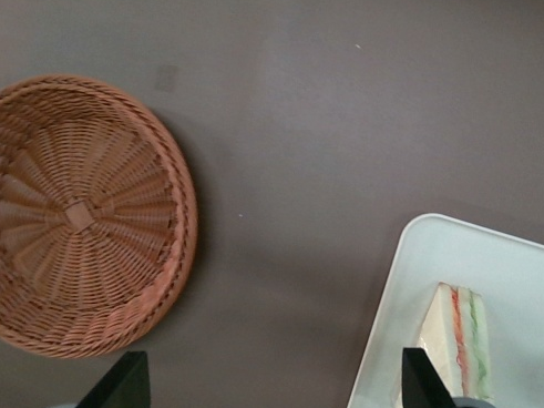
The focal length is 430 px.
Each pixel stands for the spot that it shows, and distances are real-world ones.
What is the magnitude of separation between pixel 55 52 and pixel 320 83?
0.31 m

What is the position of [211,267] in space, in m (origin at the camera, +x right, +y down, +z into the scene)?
(-0.068, 0.072, 0.491)

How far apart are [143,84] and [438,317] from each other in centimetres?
40.6

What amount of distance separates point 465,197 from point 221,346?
12.39 inches

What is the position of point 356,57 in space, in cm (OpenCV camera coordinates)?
(9.0, -15.8, 45.3)

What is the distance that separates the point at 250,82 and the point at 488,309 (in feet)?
1.16

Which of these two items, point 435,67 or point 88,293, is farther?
point 88,293

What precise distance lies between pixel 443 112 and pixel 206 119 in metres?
0.26

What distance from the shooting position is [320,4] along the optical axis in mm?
458

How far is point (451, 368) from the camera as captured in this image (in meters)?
0.38

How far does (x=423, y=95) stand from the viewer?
17.38 inches

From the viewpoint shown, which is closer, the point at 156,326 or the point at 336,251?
the point at 336,251

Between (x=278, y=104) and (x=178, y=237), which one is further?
(x=278, y=104)

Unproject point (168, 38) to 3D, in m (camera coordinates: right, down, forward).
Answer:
(-0.115, -0.187, 0.490)

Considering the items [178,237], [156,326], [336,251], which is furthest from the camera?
[156,326]

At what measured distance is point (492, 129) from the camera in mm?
430

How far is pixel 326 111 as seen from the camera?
1.513 feet

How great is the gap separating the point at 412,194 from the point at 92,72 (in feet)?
1.27

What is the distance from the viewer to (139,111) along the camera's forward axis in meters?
0.44

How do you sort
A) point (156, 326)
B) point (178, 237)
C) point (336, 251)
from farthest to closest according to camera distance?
point (156, 326), point (336, 251), point (178, 237)

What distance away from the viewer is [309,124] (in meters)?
0.47

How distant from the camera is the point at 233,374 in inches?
19.35

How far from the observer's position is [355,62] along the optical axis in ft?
1.49
